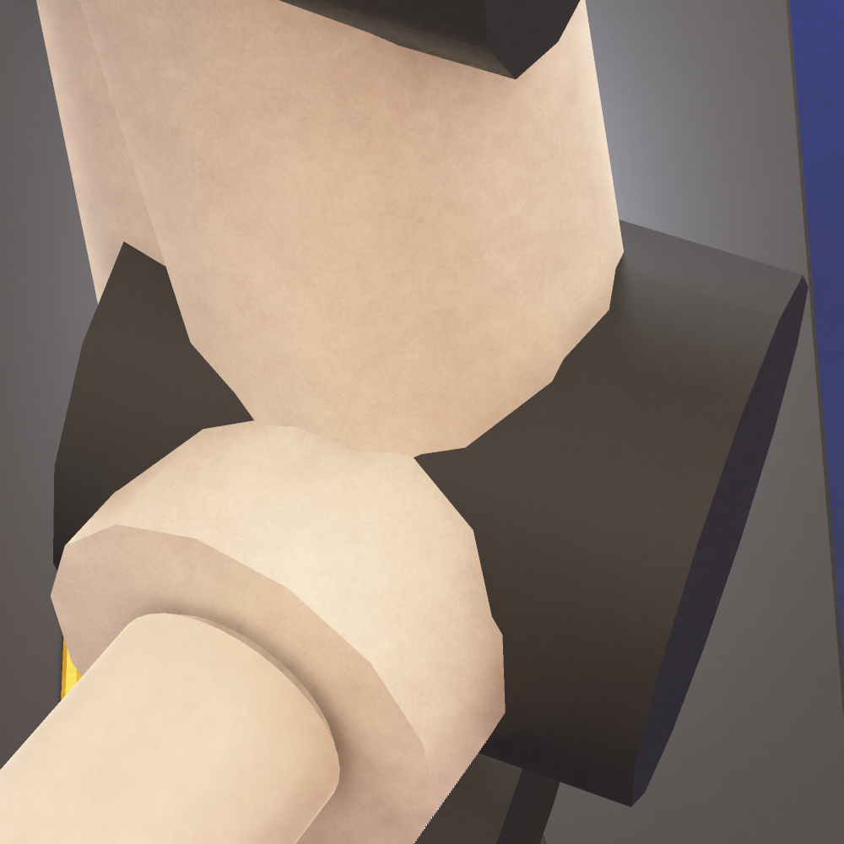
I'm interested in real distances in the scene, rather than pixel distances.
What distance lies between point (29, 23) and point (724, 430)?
0.680 metres

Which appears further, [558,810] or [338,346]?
[558,810]

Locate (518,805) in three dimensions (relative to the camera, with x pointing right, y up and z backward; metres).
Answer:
(0.026, -0.101, -0.611)

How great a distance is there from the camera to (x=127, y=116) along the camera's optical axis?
1.206ft

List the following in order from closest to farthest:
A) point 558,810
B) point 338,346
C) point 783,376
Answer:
point 338,346 → point 783,376 → point 558,810

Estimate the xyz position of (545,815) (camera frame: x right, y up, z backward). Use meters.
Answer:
(0.036, -0.116, -0.682)

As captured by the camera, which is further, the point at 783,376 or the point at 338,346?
the point at 783,376

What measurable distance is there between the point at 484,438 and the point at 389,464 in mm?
17

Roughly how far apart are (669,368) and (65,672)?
44.6cm

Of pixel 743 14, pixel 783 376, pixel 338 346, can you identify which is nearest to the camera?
pixel 338 346

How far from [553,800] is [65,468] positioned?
0.314 m

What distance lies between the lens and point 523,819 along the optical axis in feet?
2.074

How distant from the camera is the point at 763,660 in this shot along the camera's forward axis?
2.667 ft

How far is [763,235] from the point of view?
3.078ft

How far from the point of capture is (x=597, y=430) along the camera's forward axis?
389 millimetres

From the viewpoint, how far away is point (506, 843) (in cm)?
61.2

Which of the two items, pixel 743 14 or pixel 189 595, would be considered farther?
pixel 743 14

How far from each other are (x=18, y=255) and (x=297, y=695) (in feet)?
1.860

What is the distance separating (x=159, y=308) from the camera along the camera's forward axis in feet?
1.329

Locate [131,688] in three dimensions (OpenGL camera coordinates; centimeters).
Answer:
(-4.7, -4.3, -37.7)

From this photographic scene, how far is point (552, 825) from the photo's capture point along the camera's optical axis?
0.771 metres

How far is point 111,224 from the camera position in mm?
408

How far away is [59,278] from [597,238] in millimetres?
553
